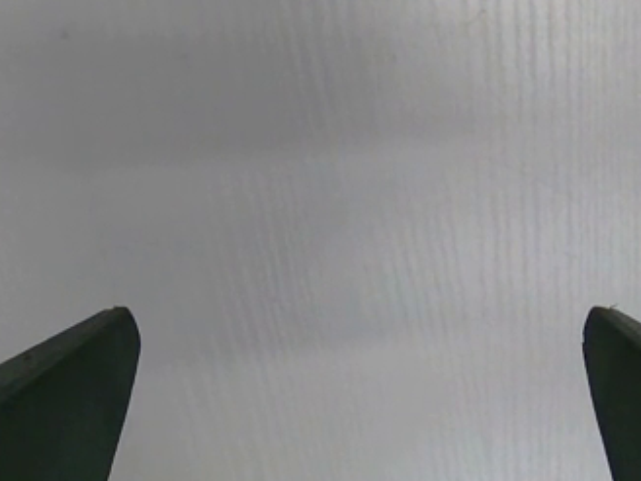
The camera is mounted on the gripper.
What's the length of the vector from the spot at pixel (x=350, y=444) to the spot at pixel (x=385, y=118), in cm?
~11.4 centimeters

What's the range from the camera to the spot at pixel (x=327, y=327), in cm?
~25.1 centimeters

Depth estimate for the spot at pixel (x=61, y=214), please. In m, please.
~0.243 meters

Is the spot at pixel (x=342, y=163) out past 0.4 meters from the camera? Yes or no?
no

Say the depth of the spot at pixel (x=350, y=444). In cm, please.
~26.6 centimeters

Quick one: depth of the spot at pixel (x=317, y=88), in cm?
~22.7 centimeters

